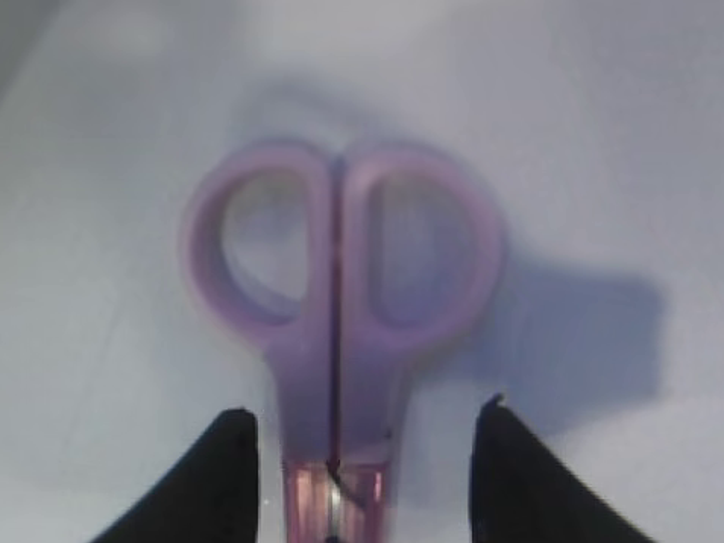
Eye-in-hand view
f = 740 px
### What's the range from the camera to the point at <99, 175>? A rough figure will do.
Approximately 13 centimetres.

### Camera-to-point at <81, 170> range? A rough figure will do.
Approximately 13 centimetres.

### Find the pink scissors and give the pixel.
<339, 311>

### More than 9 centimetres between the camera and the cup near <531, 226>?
I don't see the cup anywhere in the frame.

